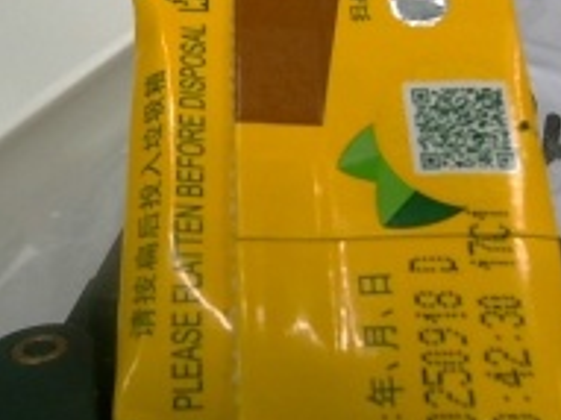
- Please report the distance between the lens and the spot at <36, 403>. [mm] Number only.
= 65
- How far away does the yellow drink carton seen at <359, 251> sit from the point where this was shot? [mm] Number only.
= 69
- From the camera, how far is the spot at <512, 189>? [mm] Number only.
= 70
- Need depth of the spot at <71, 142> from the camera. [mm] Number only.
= 195
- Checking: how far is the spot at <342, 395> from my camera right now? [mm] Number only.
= 64
